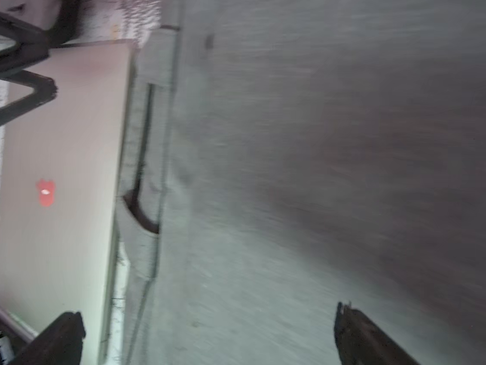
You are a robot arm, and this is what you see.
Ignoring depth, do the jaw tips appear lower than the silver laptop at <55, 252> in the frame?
Yes.

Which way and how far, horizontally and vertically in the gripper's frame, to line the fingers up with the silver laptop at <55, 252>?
Shift 7.1 inches left and 5.7 inches down.

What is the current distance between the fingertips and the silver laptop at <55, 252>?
Around 12.0 inches to the silver laptop at <55, 252>.

